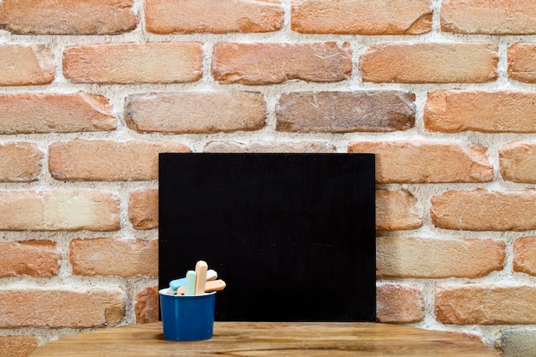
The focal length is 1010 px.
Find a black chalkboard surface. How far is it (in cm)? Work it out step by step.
Pixel: (273, 232)
Edges: (158, 198), (374, 261)
Apparent size = √((374 - 158)² + (261 - 198)²) = 225 px
True size ≈ 33.4 cm
Distance from the camera = focal length × true size / apparent size = 1010 × 33.4 / 225 = 149.9 cm
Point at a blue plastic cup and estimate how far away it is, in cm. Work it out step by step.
Pixel: (187, 316)
Edges: (161, 312), (213, 319)
Apparent size = √((213 - 161)² + (319 - 312)²) = 52 px
True size ≈ 7.0 cm
Distance from the camera = focal length × true size / apparent size = 1010 × 7.0 / 52 = 136.0 cm
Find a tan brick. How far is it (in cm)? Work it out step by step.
Pixel: (282, 62)
Edges: (213, 62), (350, 61)
Apparent size = √((350 - 213)² + (62 - 61)²) = 137 px
True size ≈ 20.6 cm
Distance from the camera = focal length × true size / apparent size = 1010 × 20.6 / 137 = 151.9 cm
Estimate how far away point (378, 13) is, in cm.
152.0
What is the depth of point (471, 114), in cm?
151.7
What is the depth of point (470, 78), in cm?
152.1
